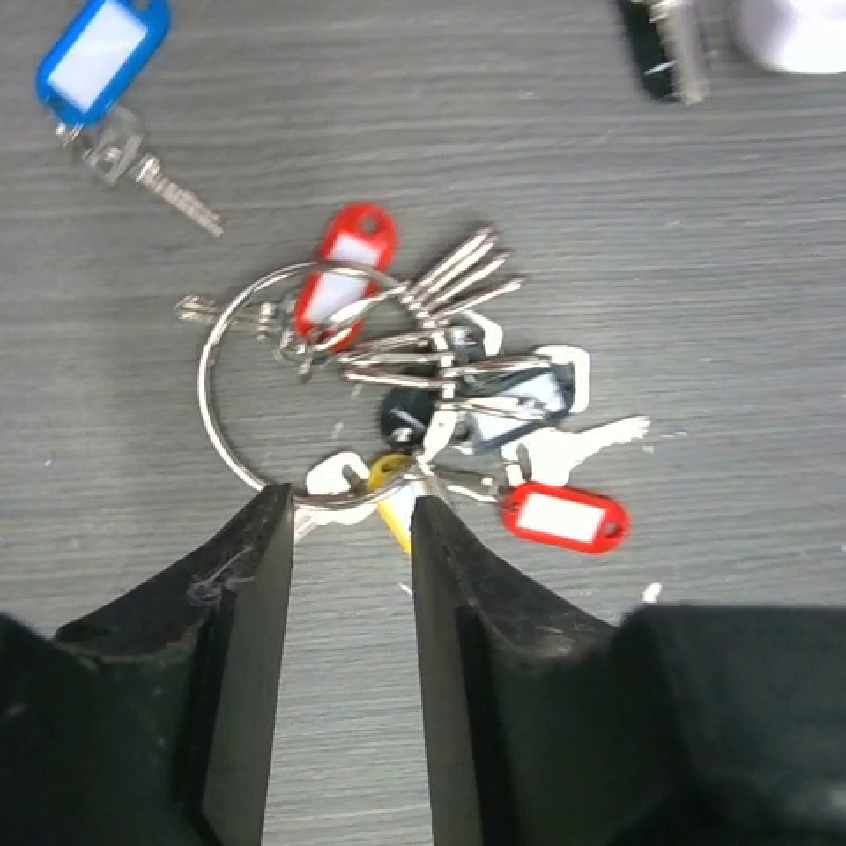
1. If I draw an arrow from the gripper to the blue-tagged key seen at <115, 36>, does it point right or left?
Left
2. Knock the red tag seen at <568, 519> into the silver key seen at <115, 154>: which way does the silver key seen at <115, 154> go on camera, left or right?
Left
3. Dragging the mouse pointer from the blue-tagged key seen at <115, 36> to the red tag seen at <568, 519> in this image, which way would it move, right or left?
Right
